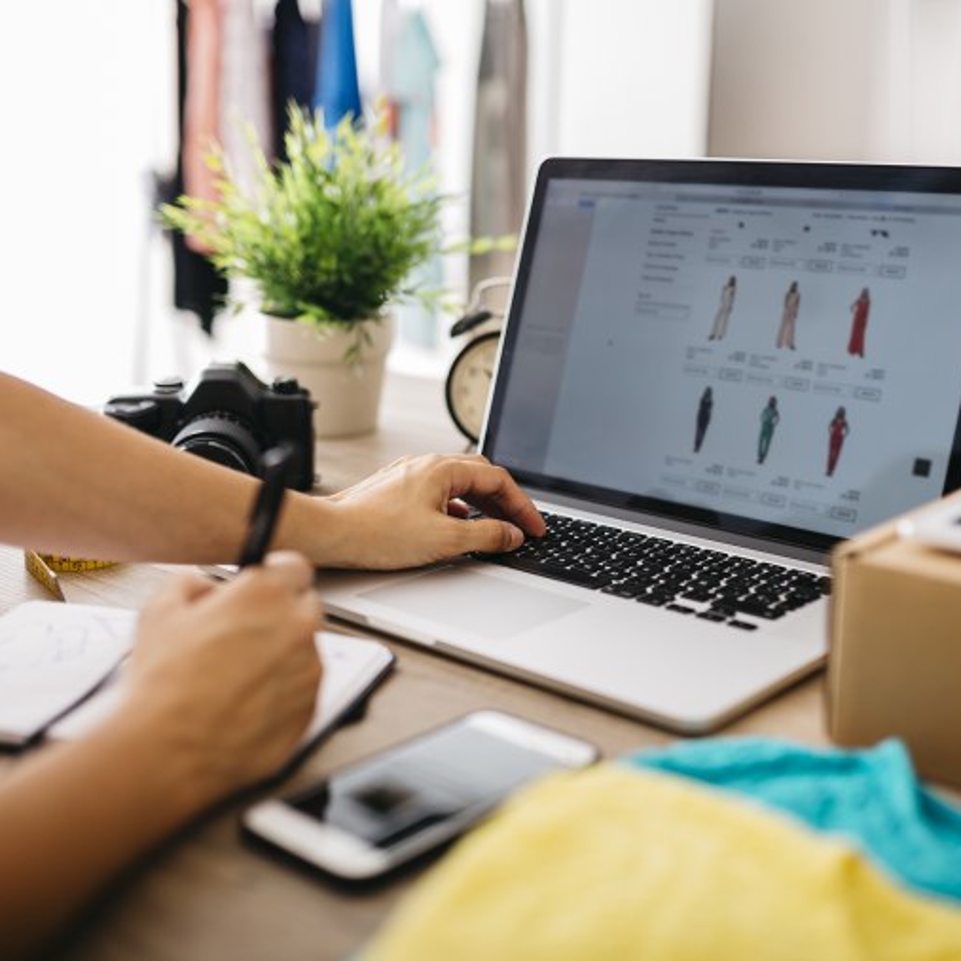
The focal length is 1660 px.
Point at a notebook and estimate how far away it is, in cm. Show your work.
Pixel: (711, 419)
Endpoints: (495, 670), (933, 169)
Size in pixels = sqrt((933 - 495)**2 + (670 - 169)**2) = 665 px
Real size ~ 41.1 cm
Distance = focal length * real size / size in pixels = 1660 * 41.1 / 665 = 102.6 cm
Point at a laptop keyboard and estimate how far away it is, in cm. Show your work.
Pixel: (666, 571)
Endpoints: (480, 556), (825, 594)
Size in pixels = sqrt((825 - 480)**2 + (594 - 556)**2) = 347 px
Real size ~ 20.6 cm
Distance = focal length * real size / size in pixels = 1660 * 20.6 / 347 = 98.5 cm
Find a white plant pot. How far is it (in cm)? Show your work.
Pixel: (332, 372)
Endpoints: (268, 317), (378, 410)
Size in pixels = sqrt((378 - 268)**2 + (410 - 317)**2) = 144 px
Real size ~ 11.9 cm
Distance = focal length * real size / size in pixels = 1660 * 11.9 / 144 = 137.2 cm
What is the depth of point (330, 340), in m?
1.348
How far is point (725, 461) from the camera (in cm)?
105.6
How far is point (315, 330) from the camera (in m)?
1.343
